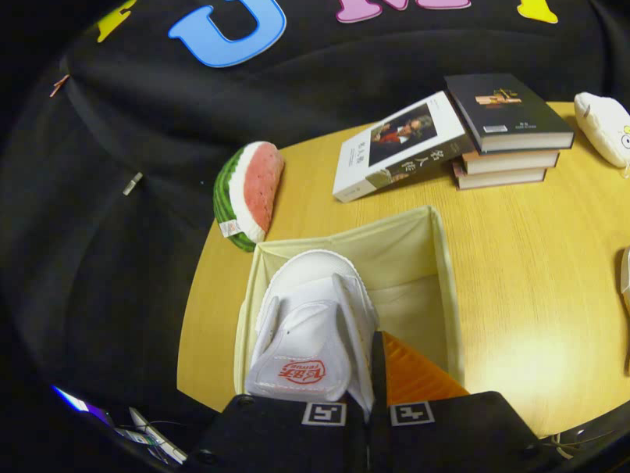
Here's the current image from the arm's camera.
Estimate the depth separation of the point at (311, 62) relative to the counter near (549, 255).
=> About 260mm further away.
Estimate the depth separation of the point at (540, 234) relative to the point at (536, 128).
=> About 40mm further away.
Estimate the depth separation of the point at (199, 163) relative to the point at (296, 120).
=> About 113mm further away.
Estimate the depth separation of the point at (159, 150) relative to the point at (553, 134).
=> About 483mm further away.
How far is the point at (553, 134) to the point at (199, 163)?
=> Looks like 937mm.
